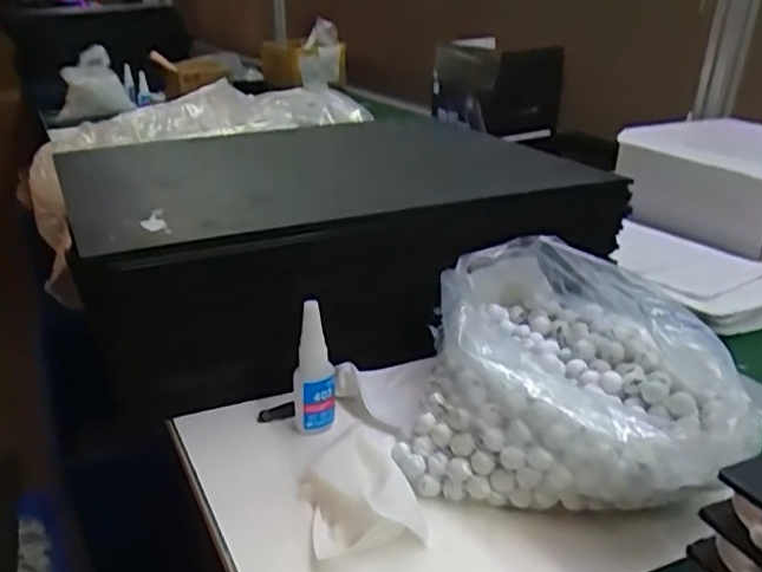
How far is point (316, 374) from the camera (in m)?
0.526
